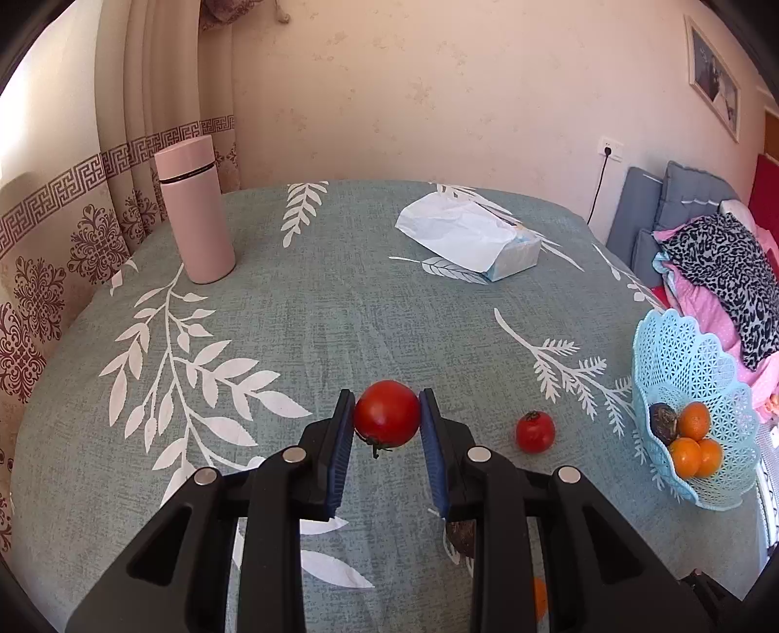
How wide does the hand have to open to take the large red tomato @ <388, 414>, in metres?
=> 0.030 m
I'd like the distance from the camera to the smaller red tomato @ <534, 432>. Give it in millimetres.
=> 169 mm
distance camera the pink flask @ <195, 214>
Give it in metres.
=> 0.247 m
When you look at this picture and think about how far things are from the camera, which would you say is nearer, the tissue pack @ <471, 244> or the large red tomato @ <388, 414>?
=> the large red tomato
